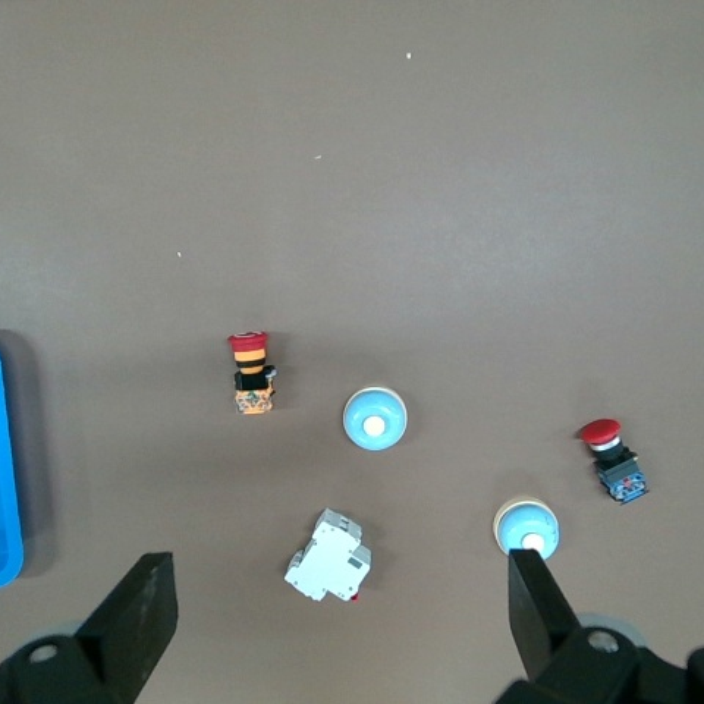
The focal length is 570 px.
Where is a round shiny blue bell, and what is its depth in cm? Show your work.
Pixel: (373, 414)
Opposite edges: (343, 418), (407, 418)
Span in pixels = 407 − 343 = 64 px
True span ≈ 6.1 cm
Depth = focal length × true span ÷ span in pixels = 570 × 6.1 ÷ 64 = 54.3 cm
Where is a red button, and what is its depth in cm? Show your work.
Pixel: (602, 431)
Opposite edges: (585, 439), (619, 422)
Span in pixels = √((619 − 585)² + (439 − 422)²) = 38 px
True span ≈ 3.7 cm
Depth = focal length × true span ÷ span in pixels = 570 × 3.7 ÷ 38 = 55.5 cm
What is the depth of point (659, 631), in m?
0.598
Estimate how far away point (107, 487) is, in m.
0.593
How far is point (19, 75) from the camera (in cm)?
54.5
